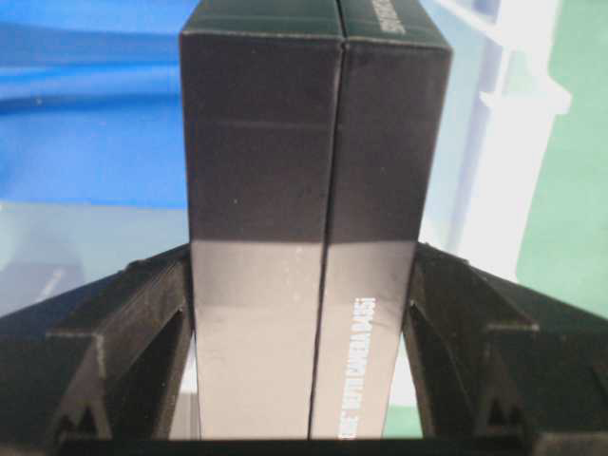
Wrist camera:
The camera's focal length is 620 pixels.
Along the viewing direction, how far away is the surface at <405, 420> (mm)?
480
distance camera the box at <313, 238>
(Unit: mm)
134
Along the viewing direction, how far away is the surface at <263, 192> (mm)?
128
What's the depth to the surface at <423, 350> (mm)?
130
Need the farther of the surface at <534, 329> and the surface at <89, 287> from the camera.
surface at <89, 287>
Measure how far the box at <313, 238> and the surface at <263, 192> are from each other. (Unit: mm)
16
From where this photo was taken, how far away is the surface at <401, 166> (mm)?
125
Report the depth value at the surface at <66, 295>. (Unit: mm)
111
